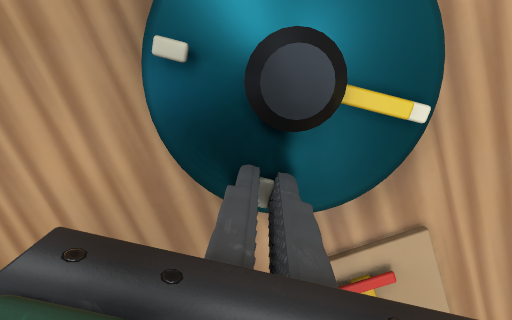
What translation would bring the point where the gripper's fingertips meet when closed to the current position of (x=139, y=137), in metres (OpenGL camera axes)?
(-0.087, 0.032, -0.030)

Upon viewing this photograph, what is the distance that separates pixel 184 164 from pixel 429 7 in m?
0.158

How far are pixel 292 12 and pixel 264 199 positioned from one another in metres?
0.101

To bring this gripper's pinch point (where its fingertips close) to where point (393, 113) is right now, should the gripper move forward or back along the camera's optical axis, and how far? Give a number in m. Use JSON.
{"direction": "back", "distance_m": 0.024}

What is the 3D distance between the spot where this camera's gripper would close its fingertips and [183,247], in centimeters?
9.9

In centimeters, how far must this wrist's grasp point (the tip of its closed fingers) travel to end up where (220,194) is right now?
2.9

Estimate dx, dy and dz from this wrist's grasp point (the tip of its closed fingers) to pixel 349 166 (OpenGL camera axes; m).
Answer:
(0.050, 0.013, 0.004)

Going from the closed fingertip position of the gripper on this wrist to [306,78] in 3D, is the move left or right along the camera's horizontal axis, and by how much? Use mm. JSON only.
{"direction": "right", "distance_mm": 19}

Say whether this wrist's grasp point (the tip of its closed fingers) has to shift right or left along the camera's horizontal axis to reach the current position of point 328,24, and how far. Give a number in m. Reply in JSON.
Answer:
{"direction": "right", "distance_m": 0.032}

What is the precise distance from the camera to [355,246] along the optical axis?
240mm

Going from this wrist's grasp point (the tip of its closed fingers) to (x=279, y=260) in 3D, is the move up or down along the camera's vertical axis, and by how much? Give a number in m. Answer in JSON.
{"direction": "down", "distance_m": 0.021}

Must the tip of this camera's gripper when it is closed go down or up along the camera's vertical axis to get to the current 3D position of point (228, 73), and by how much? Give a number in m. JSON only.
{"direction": "up", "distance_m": 0.063}

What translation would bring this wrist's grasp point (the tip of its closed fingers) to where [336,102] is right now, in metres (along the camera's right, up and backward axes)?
(0.036, 0.046, 0.031)

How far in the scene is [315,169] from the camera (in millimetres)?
181

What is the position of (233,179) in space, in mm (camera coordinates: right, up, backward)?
(-14, -12, -185)

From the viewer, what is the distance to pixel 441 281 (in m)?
0.239

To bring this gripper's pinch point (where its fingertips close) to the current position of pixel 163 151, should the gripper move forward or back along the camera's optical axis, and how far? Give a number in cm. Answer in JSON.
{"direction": "forward", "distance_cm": 3.3}

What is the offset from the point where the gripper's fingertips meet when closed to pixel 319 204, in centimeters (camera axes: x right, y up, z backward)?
(3.5, -1.1, -0.6)

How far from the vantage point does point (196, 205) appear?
0.231 metres

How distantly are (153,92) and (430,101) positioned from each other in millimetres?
155
